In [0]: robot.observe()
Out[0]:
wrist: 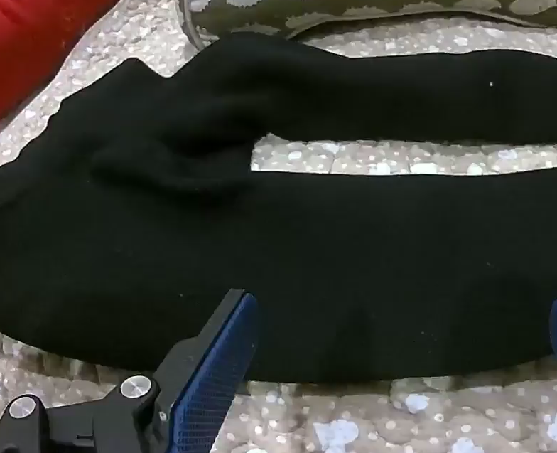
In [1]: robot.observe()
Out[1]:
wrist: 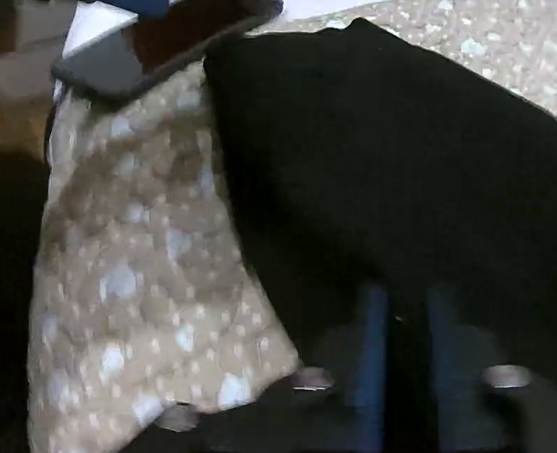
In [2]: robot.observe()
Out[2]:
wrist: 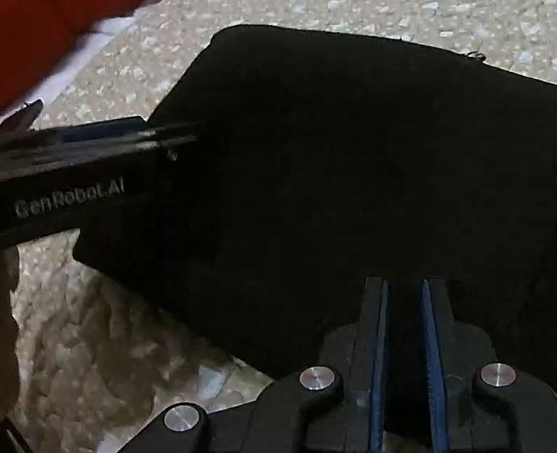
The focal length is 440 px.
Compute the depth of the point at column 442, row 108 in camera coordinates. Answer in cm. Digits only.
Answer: 14.3
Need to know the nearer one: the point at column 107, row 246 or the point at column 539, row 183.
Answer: point at column 539, row 183
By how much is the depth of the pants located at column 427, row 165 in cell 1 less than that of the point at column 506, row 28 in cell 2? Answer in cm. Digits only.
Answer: 8.6
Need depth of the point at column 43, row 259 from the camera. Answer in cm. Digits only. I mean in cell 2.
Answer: 24.9
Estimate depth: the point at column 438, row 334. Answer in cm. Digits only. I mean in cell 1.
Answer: 9.0
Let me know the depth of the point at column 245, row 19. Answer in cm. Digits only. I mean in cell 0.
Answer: 34.8
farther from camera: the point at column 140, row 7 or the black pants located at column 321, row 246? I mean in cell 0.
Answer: point at column 140, row 7
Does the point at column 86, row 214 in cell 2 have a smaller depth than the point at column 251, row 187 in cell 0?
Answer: Yes
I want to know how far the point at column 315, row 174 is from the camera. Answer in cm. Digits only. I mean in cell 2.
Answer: 16.1
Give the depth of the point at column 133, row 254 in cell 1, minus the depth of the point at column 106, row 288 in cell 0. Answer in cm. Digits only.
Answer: -5.2
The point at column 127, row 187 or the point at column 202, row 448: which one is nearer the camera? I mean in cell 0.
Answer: point at column 202, row 448
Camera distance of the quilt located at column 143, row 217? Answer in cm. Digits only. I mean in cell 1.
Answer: 17.2
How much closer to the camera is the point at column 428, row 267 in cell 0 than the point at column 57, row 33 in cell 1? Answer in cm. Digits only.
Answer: 72.7
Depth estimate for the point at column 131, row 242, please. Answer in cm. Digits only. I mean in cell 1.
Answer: 16.5
